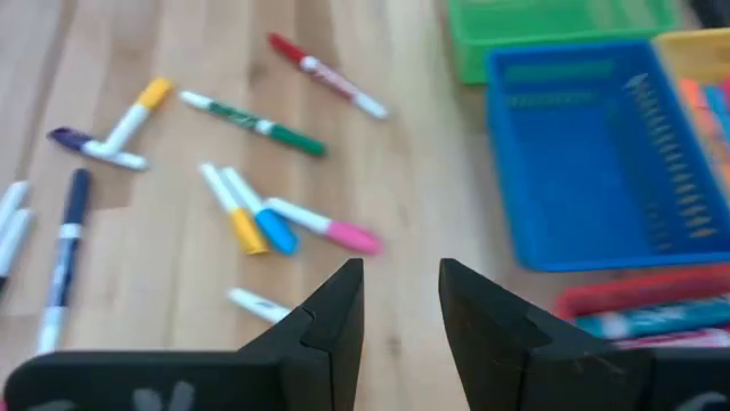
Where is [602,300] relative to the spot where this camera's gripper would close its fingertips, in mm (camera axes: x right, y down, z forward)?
(117, 32, 89)

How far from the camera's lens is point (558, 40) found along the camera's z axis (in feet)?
0.831

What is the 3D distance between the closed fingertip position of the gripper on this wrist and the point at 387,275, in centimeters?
14.6

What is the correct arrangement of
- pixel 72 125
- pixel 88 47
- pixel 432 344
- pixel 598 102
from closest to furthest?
pixel 432 344 < pixel 598 102 < pixel 72 125 < pixel 88 47

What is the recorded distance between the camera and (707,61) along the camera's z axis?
26.1 cm

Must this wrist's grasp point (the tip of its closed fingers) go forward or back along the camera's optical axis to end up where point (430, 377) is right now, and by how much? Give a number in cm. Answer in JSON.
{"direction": "forward", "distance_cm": 11.8}

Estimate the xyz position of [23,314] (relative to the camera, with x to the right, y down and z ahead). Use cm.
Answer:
(-23.7, 7.4, 25.3)

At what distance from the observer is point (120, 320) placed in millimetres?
248

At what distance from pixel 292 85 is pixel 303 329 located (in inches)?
11.37

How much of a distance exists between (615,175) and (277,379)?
0.304 metres

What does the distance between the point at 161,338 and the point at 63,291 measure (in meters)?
0.077

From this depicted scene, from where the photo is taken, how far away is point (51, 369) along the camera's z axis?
0.116 ft

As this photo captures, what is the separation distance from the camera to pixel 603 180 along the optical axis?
0.880ft

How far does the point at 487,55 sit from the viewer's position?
247 mm

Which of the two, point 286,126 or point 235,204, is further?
point 286,126

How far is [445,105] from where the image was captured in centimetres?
30.4

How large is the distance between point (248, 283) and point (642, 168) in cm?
28.3

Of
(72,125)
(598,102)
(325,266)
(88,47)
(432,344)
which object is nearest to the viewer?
(432,344)

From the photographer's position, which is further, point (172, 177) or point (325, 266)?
point (172, 177)

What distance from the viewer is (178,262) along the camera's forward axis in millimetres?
263

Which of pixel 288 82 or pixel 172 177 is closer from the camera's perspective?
pixel 172 177

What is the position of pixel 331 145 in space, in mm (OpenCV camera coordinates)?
(-28, -49, 294)

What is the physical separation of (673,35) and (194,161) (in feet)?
1.164

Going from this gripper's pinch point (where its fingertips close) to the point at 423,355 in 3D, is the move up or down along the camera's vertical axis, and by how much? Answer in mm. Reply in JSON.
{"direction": "down", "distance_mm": 75}

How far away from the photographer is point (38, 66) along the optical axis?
0.341 metres

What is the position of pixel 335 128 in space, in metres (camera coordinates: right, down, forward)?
(-0.025, -0.064, 0.300)

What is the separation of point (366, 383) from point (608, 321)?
0.149 metres
